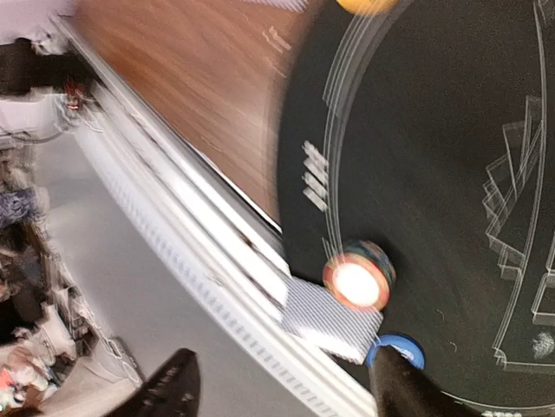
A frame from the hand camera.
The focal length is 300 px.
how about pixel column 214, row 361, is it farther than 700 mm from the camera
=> No
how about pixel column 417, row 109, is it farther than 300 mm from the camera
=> No
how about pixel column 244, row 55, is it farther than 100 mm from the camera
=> Yes
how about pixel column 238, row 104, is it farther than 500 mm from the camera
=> No
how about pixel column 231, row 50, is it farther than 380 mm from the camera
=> No
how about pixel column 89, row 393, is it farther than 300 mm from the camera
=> Yes
